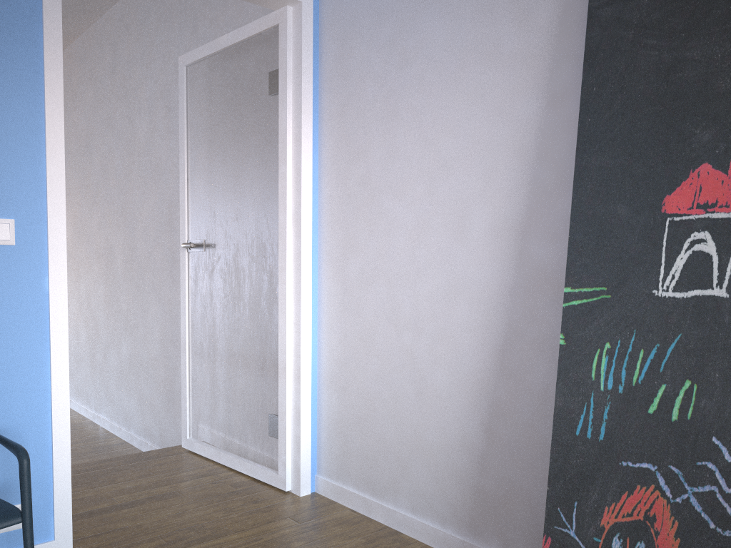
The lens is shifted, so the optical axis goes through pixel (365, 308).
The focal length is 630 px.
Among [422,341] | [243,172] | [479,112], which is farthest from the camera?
[243,172]

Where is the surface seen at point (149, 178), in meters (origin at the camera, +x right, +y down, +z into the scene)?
(-1.40, -0.84, 4.10)

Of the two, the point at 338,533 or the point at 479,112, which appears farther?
the point at 338,533

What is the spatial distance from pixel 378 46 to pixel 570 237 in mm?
1186

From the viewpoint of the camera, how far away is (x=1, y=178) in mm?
1937

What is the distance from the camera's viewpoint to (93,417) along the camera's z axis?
16.8ft

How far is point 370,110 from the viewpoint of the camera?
95.6 inches

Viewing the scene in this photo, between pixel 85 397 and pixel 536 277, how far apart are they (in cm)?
453

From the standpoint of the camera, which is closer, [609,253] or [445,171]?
[609,253]

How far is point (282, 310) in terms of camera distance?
273 cm

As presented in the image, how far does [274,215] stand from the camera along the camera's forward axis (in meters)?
2.76

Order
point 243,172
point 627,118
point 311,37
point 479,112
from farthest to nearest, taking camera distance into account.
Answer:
point 243,172
point 311,37
point 479,112
point 627,118

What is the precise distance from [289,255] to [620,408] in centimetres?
158

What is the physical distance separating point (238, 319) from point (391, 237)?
1.00 m

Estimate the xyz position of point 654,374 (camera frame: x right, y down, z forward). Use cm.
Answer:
(67, 15, 147)

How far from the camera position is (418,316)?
7.44 feet

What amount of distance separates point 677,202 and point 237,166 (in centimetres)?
204

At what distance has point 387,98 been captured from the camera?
7.72ft

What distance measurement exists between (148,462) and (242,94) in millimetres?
1853

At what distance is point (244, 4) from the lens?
3.12 metres

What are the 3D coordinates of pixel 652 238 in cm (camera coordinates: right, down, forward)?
(68, -17, 149)

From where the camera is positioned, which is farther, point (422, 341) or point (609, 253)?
point (422, 341)

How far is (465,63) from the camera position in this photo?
6.77 ft
